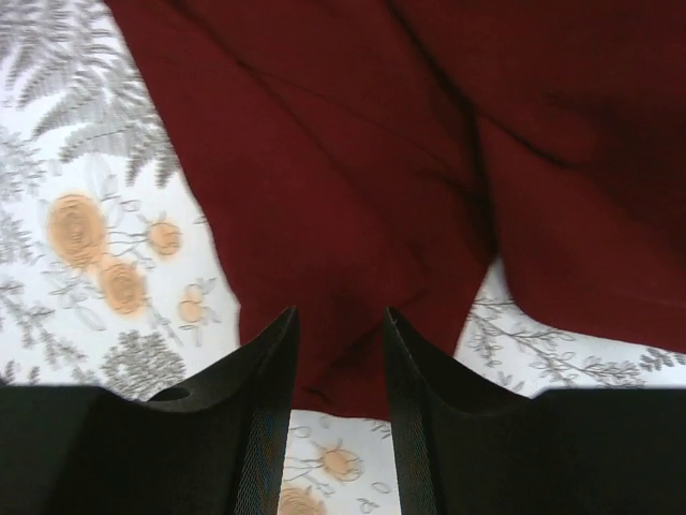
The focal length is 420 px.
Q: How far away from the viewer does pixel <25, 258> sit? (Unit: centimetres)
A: Approx. 24 cm.
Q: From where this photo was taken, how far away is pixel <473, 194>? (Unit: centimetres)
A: Approx. 16 cm.
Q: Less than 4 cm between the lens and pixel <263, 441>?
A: No.
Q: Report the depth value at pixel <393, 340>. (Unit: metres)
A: Approx. 0.11 m.
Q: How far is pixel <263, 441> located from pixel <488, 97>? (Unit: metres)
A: Approx. 0.12 m.
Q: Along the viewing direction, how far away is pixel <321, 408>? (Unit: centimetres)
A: Approx. 20 cm.
